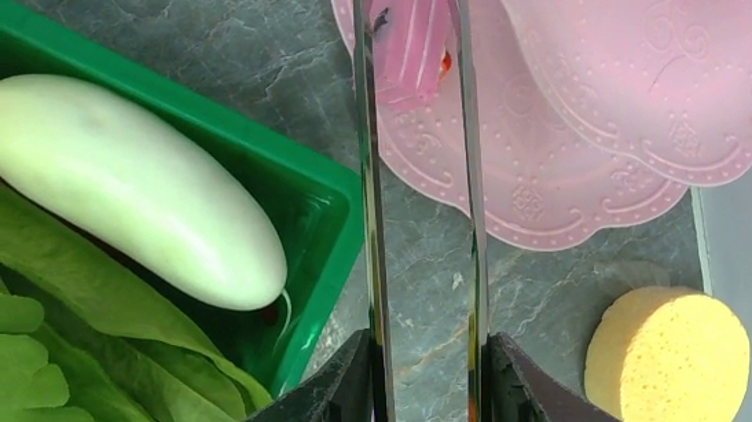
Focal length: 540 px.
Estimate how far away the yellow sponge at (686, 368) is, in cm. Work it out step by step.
Actual size ~ 11.1 cm
Edge pixels: (598, 324), (744, 397)
Size in the image = sqrt((744 - 598)**2 + (397 - 324)**2) = 163 px
Depth = focal length * actual size / size in the image = 540 * 11.1 / 163 = 36.8 cm
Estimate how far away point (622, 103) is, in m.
0.221
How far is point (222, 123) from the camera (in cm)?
21.8
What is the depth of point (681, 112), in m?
0.234
